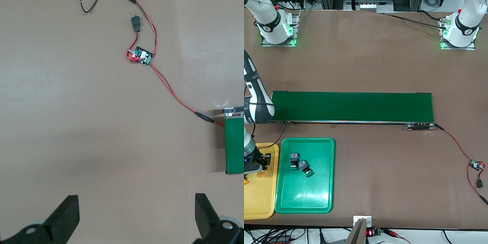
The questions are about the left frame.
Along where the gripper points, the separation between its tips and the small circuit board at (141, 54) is 0.389 m.
